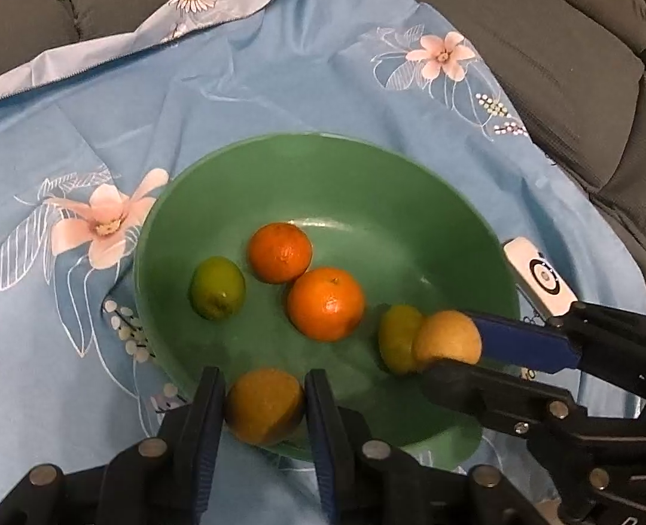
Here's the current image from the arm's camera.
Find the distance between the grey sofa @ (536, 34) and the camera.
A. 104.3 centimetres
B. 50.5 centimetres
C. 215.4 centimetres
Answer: B. 50.5 centimetres
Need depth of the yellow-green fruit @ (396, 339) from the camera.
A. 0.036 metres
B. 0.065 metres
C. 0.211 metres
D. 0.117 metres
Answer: C. 0.211 metres
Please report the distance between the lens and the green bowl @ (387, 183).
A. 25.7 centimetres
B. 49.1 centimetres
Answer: A. 25.7 centimetres
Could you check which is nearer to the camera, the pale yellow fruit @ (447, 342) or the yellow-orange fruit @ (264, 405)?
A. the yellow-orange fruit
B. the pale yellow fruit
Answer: A. the yellow-orange fruit
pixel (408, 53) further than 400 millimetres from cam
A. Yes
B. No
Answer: A. Yes
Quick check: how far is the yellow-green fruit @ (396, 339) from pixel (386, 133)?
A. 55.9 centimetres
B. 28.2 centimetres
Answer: B. 28.2 centimetres
